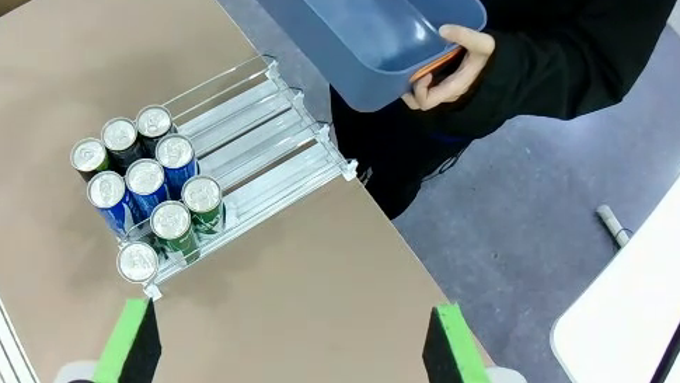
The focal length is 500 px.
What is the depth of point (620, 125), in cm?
200.9
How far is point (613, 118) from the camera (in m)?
2.021
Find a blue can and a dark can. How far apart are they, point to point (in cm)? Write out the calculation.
Blue can: pixel (146, 181), depth: about 64.1 cm
Dark can: pixel (90, 160), depth: about 66.4 cm
Difference across the image: about 9.3 cm
Depth difference = 66.4 - 64.1 = 2.3 cm
Total distance = sqrt(difference across the image^2 + depth difference^2) = sqrt(9.3^2 + 2.3^2) = 9.6 cm
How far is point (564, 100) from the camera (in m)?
0.603
